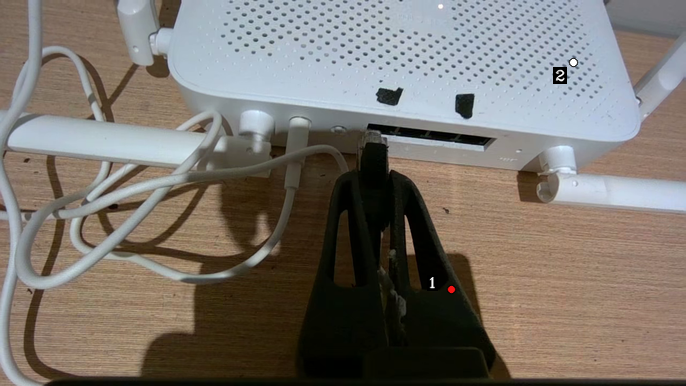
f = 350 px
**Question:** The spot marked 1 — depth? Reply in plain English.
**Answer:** The distance between the lens and the spot marked 1 is 83 millimeters.

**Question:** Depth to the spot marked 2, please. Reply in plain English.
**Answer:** The image puts the spot marked 2 at a depth of 150 millimeters.

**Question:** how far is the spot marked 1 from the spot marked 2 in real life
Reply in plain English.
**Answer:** In the real scene, the spot marked 2 and the spot marked 1 are separated by 129 millimeters, point to point.

